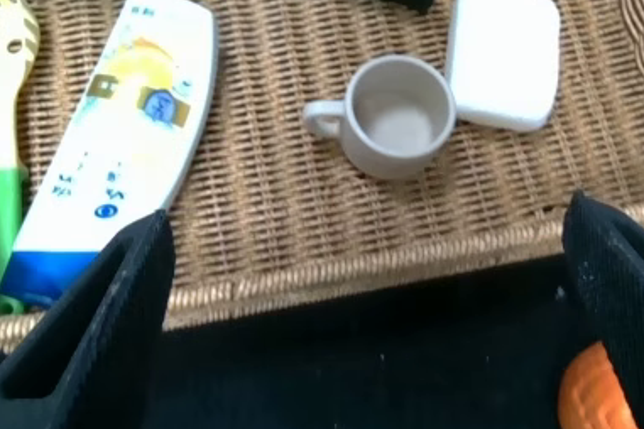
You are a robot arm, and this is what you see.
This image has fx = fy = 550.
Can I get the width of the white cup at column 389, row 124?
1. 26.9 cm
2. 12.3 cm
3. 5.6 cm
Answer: 3
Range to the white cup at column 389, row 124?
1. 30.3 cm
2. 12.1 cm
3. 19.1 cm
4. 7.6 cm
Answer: 1
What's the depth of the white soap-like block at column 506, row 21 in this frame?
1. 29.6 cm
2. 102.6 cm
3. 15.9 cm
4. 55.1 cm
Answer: 1
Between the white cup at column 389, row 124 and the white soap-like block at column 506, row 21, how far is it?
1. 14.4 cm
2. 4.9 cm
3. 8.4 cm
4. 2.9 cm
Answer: 3
